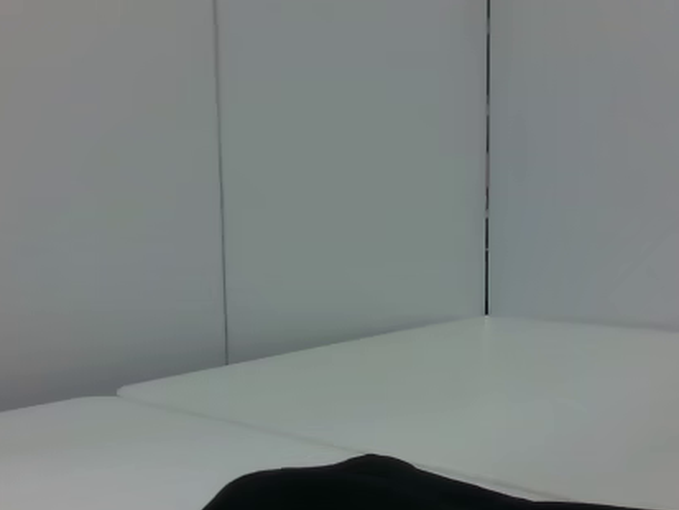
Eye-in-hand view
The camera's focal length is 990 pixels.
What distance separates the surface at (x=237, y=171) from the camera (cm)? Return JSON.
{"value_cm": 105.4}
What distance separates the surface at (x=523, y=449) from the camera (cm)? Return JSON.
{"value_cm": 67.2}
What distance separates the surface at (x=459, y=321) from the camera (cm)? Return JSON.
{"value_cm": 126.0}
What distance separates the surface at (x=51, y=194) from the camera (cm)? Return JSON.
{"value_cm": 91.9}
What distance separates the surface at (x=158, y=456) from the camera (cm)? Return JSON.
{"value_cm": 66.9}
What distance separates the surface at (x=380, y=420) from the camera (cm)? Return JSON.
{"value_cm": 76.0}
